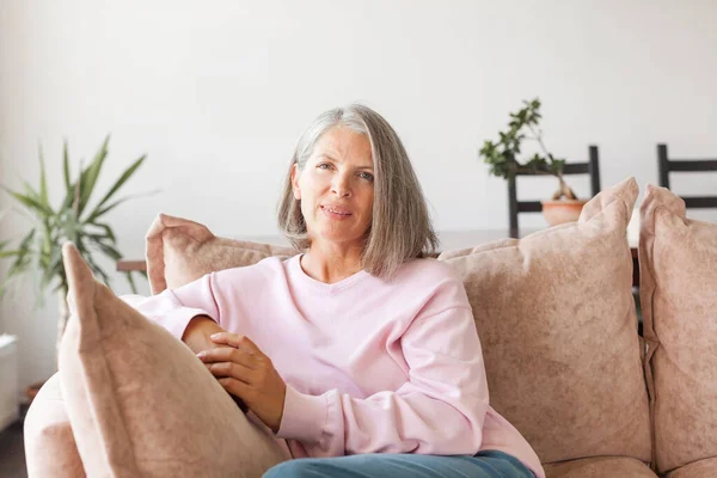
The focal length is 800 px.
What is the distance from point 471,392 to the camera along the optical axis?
4.25 feet

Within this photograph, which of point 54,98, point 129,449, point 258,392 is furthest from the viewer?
point 54,98

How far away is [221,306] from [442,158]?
2285 millimetres

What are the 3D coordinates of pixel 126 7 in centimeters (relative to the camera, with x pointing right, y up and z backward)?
(-104, 104, -357)

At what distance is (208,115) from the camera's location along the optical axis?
11.8 feet

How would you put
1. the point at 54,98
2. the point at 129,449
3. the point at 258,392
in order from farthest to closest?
the point at 54,98, the point at 258,392, the point at 129,449

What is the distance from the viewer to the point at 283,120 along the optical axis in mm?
3611

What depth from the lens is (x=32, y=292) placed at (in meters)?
3.52

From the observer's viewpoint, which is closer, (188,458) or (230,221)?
(188,458)

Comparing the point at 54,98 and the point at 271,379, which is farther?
the point at 54,98

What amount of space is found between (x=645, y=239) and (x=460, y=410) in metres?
0.64

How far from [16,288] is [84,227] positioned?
0.48 m

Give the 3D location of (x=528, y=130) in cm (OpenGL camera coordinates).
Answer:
(78, 50, -366)

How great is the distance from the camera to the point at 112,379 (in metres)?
0.99

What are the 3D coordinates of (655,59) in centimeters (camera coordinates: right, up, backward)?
(137, 83, -368)

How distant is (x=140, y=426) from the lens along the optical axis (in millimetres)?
985

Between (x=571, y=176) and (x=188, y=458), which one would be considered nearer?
(x=188, y=458)

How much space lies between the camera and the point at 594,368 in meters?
1.57

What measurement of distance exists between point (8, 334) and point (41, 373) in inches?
9.1

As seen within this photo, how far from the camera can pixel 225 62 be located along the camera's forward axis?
11.8 ft

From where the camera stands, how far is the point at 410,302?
1.40 meters

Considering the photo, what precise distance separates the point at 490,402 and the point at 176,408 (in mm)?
769

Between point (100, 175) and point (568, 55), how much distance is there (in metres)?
2.19
